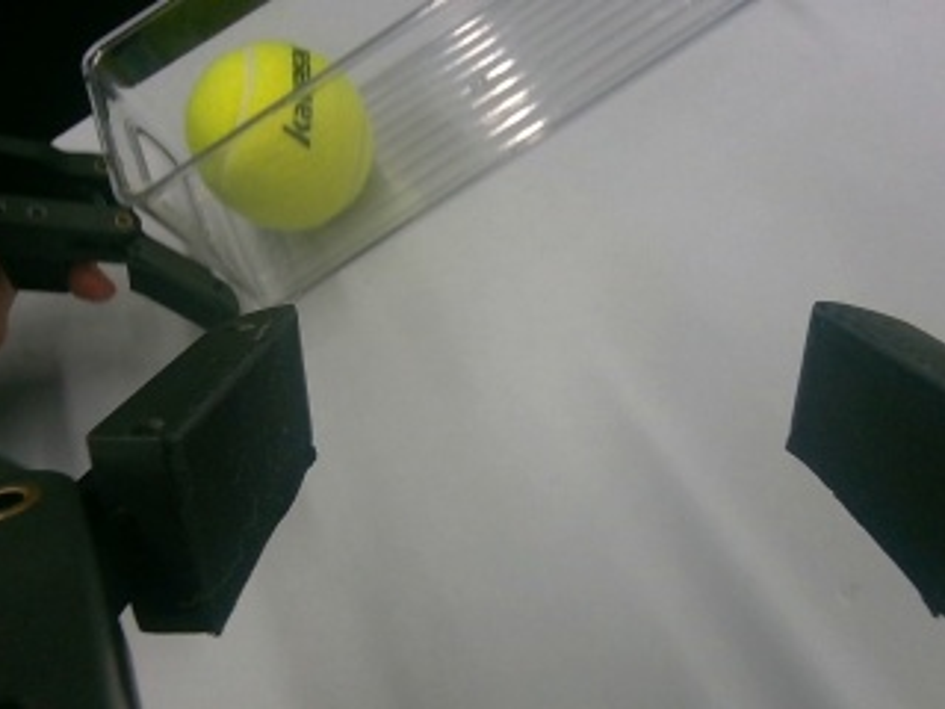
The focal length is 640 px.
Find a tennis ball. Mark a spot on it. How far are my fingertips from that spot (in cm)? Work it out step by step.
Where the fingertips would meet: pixel (557, 403), depth ≈ 11.2 cm
Tennis ball: pixel (287, 172), depth ≈ 22.3 cm
Ahead = object depth − fingertip depth = 22.3 − 11.2 = 11.1 cm
Right of the fingertips ≈ -8.5 cm
Down from the fingertips ≈ -7.2 cm
Straight-line distance = √(ahead² + right² + down²) = √(11.1² + (-8.5)² + (-7.2)²) = 15.7 cm
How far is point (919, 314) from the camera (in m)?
0.181
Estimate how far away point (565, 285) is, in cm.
22.2
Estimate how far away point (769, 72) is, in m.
0.239
